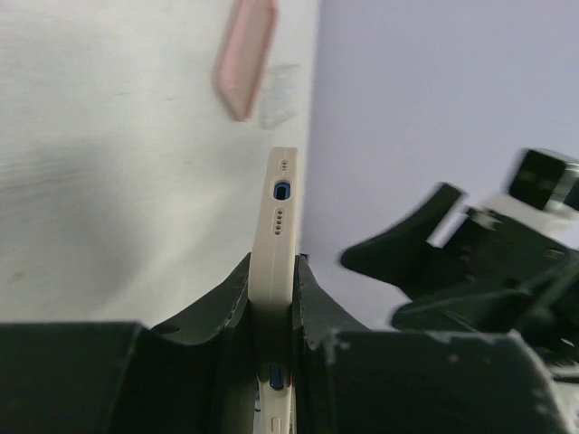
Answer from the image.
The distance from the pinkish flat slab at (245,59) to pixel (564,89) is 59.0 centimeters.
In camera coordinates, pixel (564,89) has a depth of 62.0 centimeters.
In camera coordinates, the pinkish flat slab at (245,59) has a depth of 37.6 centimeters.
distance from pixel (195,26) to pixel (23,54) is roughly 15.6 centimeters
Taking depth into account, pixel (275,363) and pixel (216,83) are 28.8 centimeters apart.
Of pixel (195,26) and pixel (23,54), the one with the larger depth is pixel (195,26).
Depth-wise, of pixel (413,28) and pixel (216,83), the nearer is pixel (216,83).
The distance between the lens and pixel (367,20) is 66.6 centimeters.
